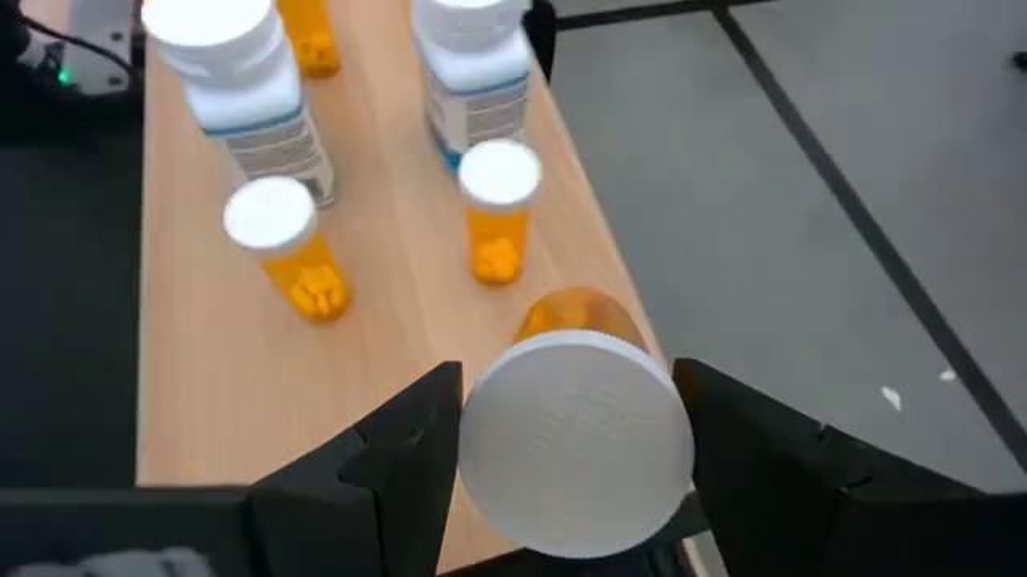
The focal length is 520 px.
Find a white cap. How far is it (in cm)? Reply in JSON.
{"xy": [268, 209], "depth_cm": 15.6}
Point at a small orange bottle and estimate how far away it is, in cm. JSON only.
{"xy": [318, 64], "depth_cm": 25.6}
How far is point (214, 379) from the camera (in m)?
0.19
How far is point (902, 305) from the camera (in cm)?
132.2
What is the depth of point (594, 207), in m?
0.23
